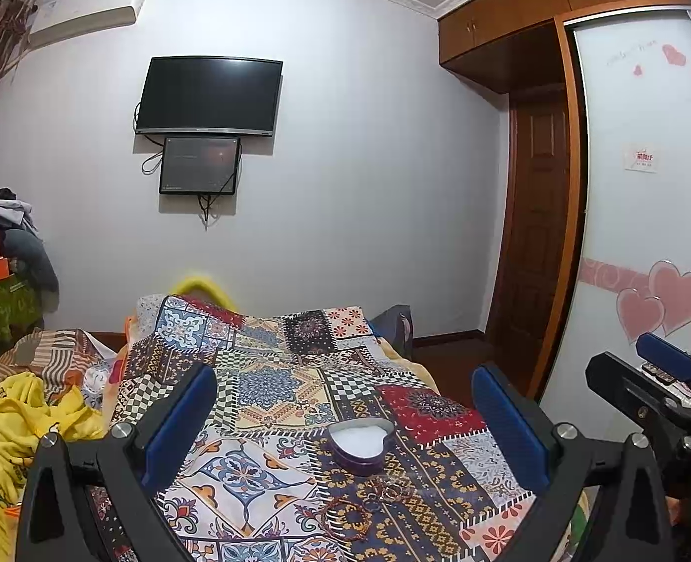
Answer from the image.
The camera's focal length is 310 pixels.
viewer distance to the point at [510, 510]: 0.25 metres.
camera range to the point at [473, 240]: 2.10 metres.
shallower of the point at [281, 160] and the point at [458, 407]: The point at [458, 407].
